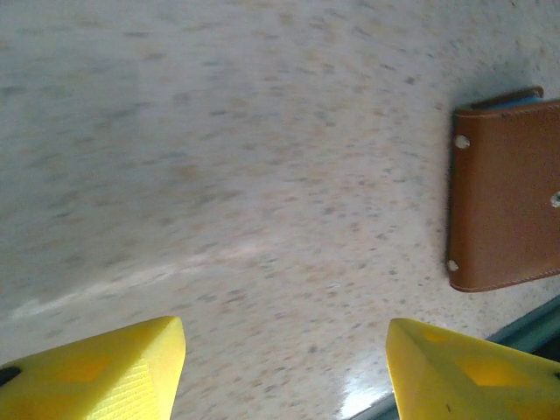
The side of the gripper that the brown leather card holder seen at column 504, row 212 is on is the right.
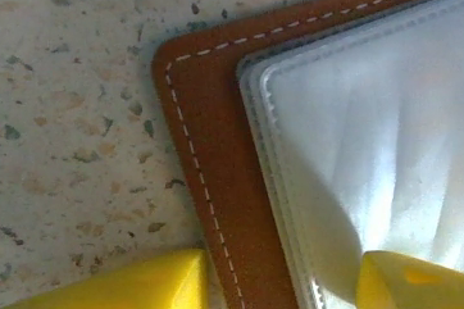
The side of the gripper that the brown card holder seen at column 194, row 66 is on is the left.
